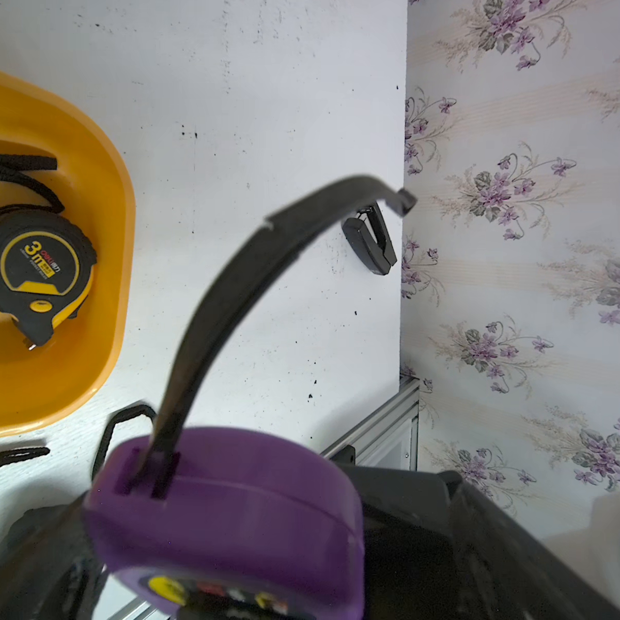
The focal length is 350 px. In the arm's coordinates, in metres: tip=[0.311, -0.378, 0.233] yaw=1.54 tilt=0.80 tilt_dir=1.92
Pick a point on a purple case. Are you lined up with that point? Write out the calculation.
Purple case: at (231, 515)
Spot straight below the gripper: (91, 353)
Error right in the picture: about -0.019 m, after correcting for the viewing angle (in raw pixels, the point is right of the landing spot)
Error up in the picture: about 0.010 m, after correcting for the viewing angle (in raw pixels, the point is below the landing spot)
Picture right, in the arm's axes = (cos(yaw), sin(yaw)) = (cos(1.54), sin(1.54)) = (0.031, 1.000)
Picture up, in the arm's axes = (-sin(yaw), cos(yaw)) = (-1.000, 0.031)
Move = error right * picture right + error up * picture up = -0.019 * (0.031, 1.000) + 0.010 * (-1.000, 0.031) = (-0.011, -0.019) m
New position = tip + move = (0.311, -0.378) + (-0.011, -0.019) = (0.300, -0.397) m
Distance to move = sqrt((-0.011)^2 + (-0.019)^2) = 0.022 m
Lined up (within 0.02 m)? 0.022 >= 0.02, so no
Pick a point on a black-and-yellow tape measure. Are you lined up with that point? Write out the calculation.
Black-and-yellow tape measure: at (28, 269)
Spot straight below the gripper: (91, 353)
Error right in the picture: about -0.024 m
Error up in the picture: about 0.049 m
Picture right, in the arm's axes = (cos(yaw), sin(yaw)) = (cos(1.54), sin(1.54)) = (0.031, 1.000)
Picture up, in the arm's axes = (-sin(yaw), cos(yaw)) = (-1.000, 0.031)
Move = error right * picture right + error up * picture up = -0.024 * (0.031, 1.000) + 0.049 * (-1.000, 0.031) = (-0.050, -0.022) m
New position = tip + move = (0.311, -0.378) + (-0.050, -0.022) = (0.261, -0.400) m
Distance to move = sqrt((-0.050)^2 + (-0.022)^2) = 0.055 m
Lined up (within 0.02 m)? 0.055 >= 0.02, so no
